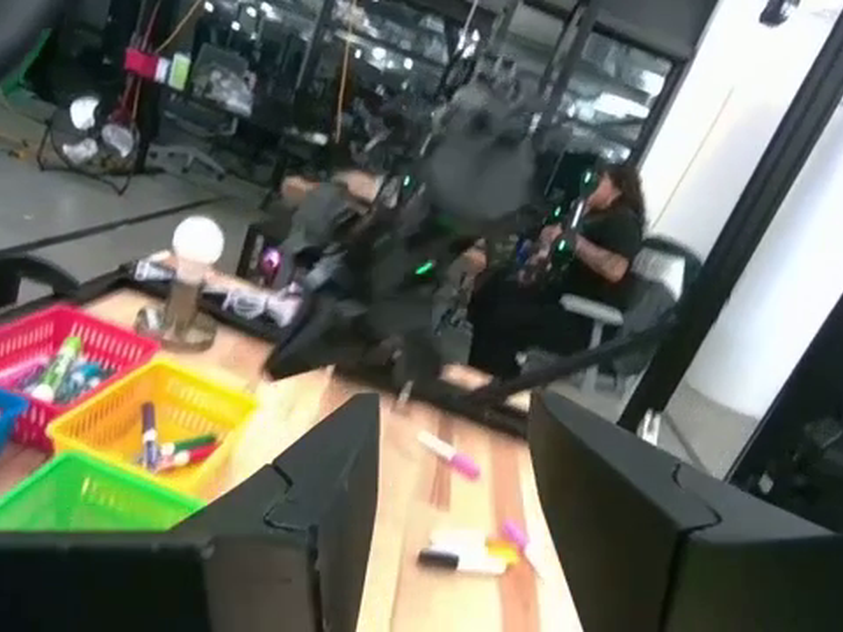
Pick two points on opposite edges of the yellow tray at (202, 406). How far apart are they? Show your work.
Actual size ~ 12.1 cm
Edges: (89, 398), (236, 446)
Apparent size = sqrt((236 - 89)**2 + (446 - 398)**2) = 155 px
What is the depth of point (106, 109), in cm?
404.2
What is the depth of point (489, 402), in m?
0.791
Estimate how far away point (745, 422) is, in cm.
350.0
